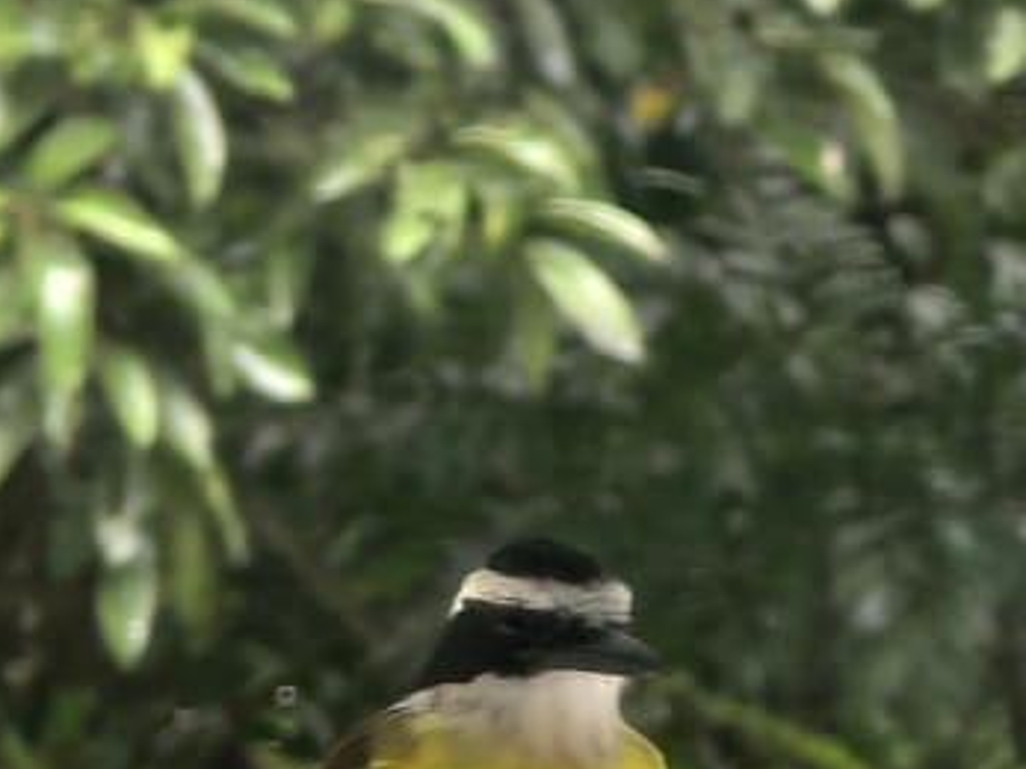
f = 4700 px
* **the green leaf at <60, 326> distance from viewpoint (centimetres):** 120
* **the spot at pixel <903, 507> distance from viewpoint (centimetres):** 159
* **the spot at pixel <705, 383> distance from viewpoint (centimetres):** 159
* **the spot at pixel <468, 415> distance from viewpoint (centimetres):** 159
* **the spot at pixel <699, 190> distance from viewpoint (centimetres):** 161
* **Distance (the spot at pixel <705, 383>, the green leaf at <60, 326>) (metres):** 0.44
